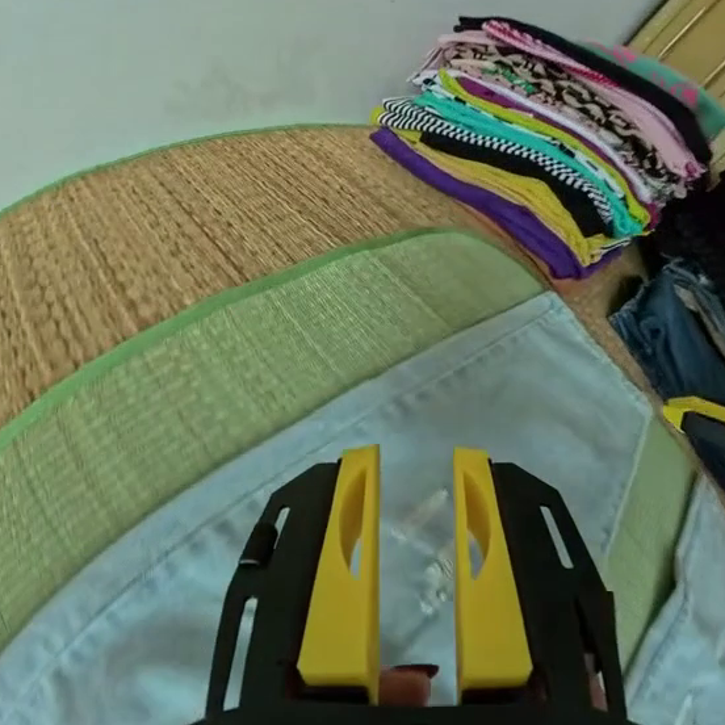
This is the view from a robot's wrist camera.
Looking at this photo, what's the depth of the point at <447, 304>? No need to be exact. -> 34 cm
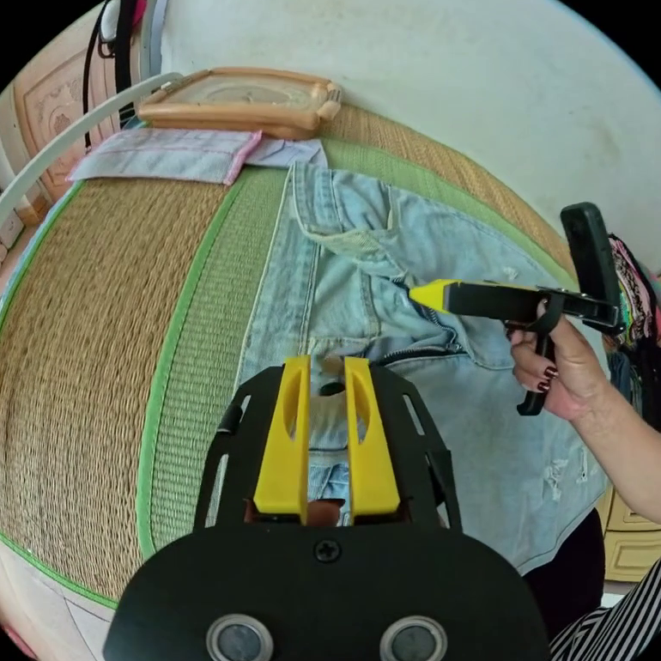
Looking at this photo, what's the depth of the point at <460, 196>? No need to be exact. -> 48 cm
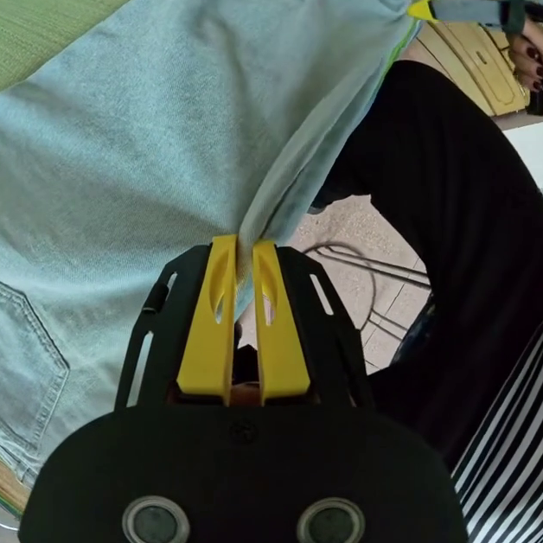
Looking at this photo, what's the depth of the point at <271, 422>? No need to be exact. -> 5 cm
